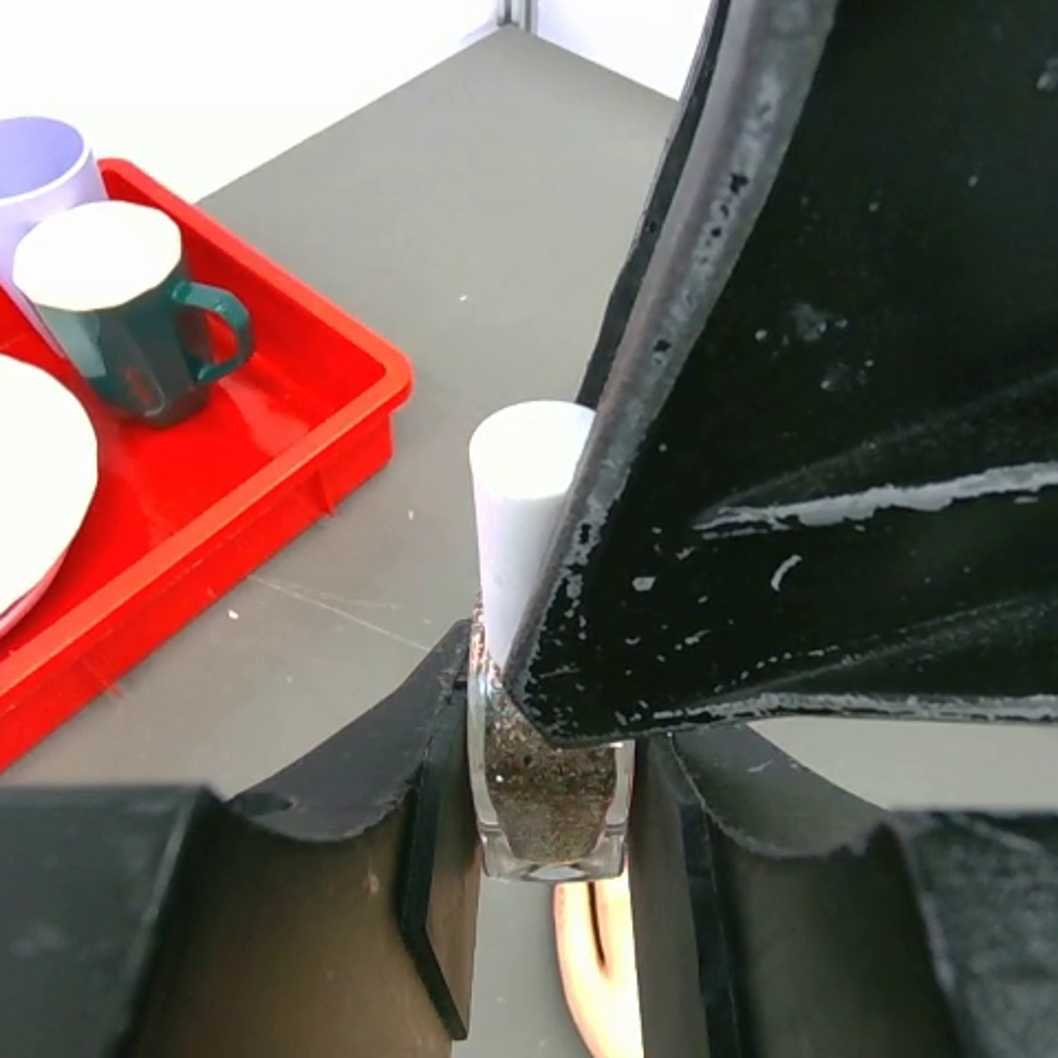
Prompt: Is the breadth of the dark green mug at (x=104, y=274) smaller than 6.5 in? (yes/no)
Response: Yes

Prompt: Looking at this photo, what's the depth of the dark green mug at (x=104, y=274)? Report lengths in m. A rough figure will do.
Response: About 0.44 m.

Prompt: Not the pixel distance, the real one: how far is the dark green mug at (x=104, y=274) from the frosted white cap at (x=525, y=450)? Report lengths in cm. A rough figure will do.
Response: Straight line: 43 cm.

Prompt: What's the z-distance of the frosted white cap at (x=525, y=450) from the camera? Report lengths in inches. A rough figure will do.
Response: It's 4 in away.

